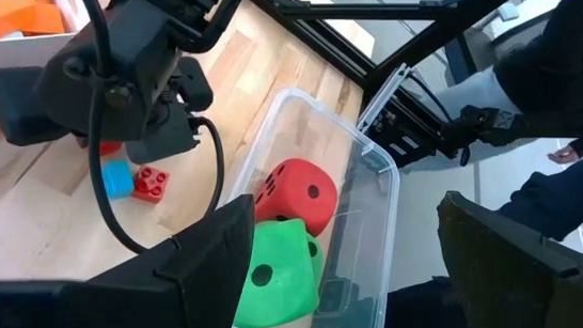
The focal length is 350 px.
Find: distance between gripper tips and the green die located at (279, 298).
Around 0.201 m

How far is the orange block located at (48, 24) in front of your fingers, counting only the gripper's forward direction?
Around 0.286 m

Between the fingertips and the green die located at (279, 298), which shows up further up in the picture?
The fingertips

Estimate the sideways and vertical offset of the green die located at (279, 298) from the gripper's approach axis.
0.038 m to the left, 0.154 m down

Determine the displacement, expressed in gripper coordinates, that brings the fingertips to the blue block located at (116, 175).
0.211 m to the left, 0.092 m down, 0.221 m forward

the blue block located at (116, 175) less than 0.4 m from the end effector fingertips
Yes

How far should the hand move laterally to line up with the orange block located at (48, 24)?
0.291 m to the left

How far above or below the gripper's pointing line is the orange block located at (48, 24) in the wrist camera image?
0.054 m up

